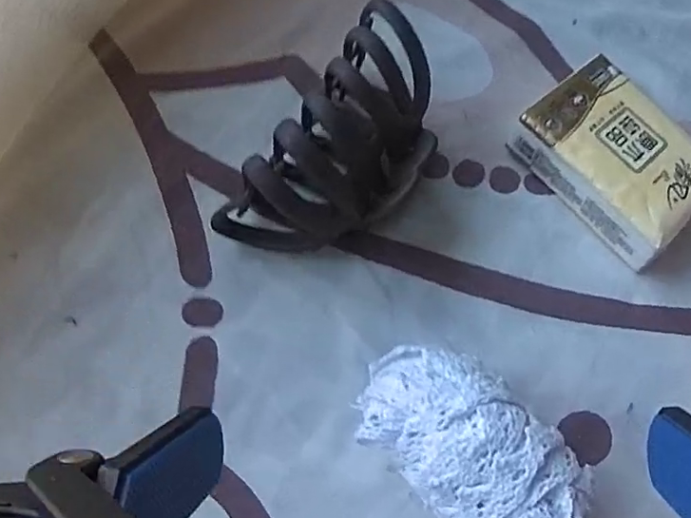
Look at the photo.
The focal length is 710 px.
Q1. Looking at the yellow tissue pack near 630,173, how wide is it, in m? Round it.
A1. about 0.07 m

